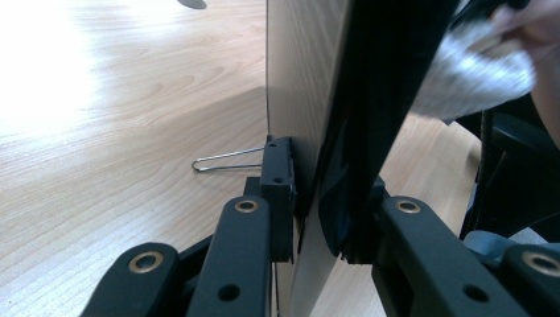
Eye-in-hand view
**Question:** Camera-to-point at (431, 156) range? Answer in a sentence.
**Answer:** The point at (431, 156) lies at roughly 41.5 cm from the camera.

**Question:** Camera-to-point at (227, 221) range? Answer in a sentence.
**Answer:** The point at (227, 221) lies at roughly 7.0 cm from the camera.

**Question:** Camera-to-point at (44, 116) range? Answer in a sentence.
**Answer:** The point at (44, 116) lies at roughly 23.9 cm from the camera.

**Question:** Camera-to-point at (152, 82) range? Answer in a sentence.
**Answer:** The point at (152, 82) lies at roughly 31.1 cm from the camera.

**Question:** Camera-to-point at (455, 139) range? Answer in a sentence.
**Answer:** The point at (455, 139) lies at roughly 47.8 cm from the camera.

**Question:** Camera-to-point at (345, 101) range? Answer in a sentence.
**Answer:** The point at (345, 101) lies at roughly 5.4 cm from the camera.

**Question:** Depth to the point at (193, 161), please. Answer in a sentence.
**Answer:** The estimated depth of the point at (193, 161) from the camera is 26.2 cm.

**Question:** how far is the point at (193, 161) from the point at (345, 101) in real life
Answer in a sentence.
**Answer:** Measured point to point, the point at (345, 101) and the point at (193, 161) are 22.8 cm apart.

